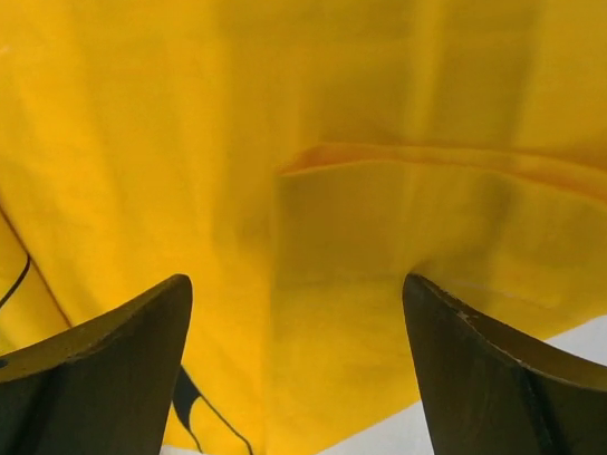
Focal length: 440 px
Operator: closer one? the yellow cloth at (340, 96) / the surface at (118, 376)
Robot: surface at (118, 376)
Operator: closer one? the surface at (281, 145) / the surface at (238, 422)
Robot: surface at (281, 145)
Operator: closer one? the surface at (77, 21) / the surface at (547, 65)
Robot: surface at (547, 65)
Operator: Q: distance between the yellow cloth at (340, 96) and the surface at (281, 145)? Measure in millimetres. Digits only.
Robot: 25
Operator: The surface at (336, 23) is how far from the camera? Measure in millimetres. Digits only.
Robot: 118
